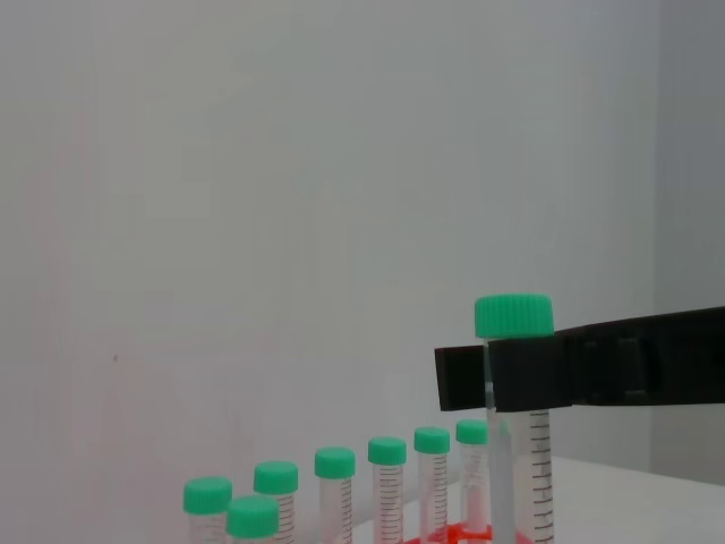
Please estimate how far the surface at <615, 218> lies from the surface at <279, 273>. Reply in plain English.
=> From the surface at <615, 218> to the surface at <279, 273> it is 59.8 cm.
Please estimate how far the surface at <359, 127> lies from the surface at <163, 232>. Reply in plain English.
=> From the surface at <359, 127> to the surface at <163, 232> it is 21.2 cm.
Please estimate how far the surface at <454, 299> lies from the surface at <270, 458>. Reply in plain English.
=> From the surface at <454, 299> to the surface at <270, 458> it is 26.0 cm.
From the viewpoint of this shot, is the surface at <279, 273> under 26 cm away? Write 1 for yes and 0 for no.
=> 0
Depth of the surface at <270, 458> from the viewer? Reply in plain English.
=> The surface at <270, 458> has a depth from the camera of 51.8 cm.
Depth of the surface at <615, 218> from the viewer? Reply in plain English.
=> The distance from the camera to the surface at <615, 218> is 94.9 cm.
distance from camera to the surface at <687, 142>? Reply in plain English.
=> Relative to the camera, the surface at <687, 142> sits at a depth of 100.1 cm.
